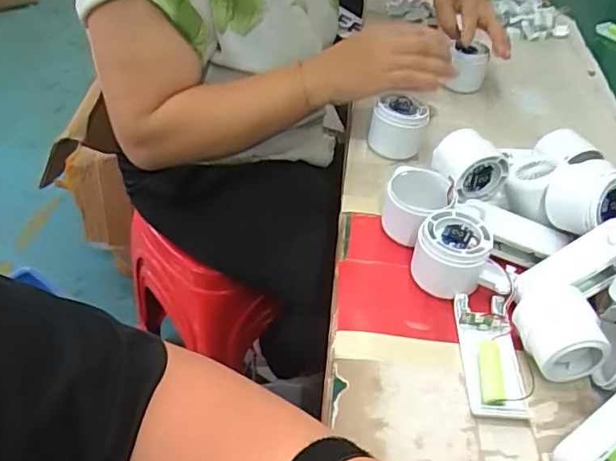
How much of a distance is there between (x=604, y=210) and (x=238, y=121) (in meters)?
0.35

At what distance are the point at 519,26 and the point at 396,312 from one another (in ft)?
1.99

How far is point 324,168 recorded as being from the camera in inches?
31.25

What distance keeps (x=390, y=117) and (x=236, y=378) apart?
1.086ft

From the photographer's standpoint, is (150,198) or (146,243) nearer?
(150,198)

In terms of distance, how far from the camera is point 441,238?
1.384 feet

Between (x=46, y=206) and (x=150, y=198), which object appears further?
(x=46, y=206)

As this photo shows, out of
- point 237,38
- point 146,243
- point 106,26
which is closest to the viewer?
point 106,26

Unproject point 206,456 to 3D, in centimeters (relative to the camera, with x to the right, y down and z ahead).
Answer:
(-5.3, 11.8, 28.4)

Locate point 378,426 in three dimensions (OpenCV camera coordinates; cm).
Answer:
(4.6, 12.7, 34.8)

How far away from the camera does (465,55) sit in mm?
674

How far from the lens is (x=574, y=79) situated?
28.22 inches

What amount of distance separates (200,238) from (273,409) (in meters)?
0.50

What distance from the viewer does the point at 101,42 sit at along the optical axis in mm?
539

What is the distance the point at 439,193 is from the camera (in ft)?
1.58

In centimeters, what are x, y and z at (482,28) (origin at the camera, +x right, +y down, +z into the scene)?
(22.4, -26.0, 70.0)

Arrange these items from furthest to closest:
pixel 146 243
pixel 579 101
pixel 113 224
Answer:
pixel 113 224 > pixel 146 243 > pixel 579 101

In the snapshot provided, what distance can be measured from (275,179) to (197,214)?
0.12 m

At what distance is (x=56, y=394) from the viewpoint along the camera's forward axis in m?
0.28

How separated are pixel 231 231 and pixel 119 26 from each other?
31.5cm

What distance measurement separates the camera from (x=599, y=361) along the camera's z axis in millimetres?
366

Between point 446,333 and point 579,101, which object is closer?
point 446,333

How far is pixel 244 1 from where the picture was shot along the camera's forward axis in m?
0.61
